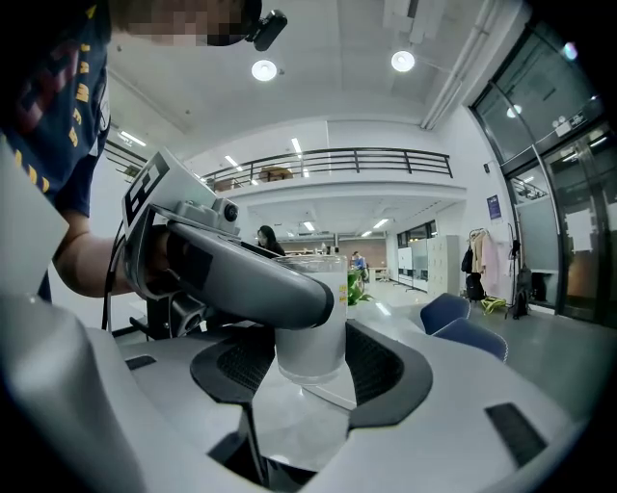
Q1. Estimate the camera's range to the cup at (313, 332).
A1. about 0.08 metres

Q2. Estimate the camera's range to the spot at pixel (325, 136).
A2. about 3.86 metres

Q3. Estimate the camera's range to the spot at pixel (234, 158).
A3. about 4.55 metres

